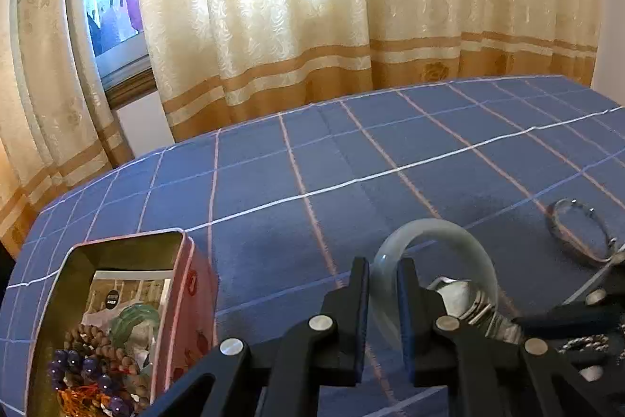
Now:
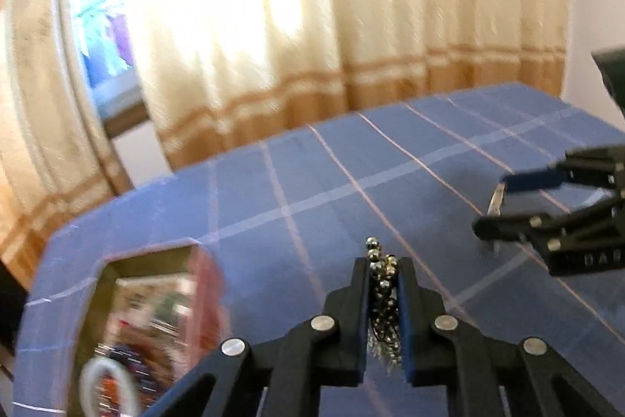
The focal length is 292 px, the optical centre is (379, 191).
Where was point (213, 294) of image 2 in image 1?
[200, 303]
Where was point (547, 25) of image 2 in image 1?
[580, 21]
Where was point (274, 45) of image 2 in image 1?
[297, 14]
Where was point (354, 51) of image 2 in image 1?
[383, 28]
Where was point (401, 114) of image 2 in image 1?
[440, 93]
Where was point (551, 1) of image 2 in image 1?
out of view
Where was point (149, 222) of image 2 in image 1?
[138, 200]
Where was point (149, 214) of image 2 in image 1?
[139, 190]
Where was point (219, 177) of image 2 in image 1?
[225, 150]
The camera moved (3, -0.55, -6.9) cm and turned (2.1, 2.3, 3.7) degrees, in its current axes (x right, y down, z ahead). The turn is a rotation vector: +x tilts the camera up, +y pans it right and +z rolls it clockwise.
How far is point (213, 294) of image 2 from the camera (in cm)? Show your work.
Same point in image 1: (200, 303)
Lens distortion: too large to triangulate
Depth by eye ≈ 20.9 cm
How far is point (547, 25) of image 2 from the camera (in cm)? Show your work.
Same point in image 1: (580, 21)
Lens distortion: too large to triangulate
Depth by eye ≈ 108.0 cm
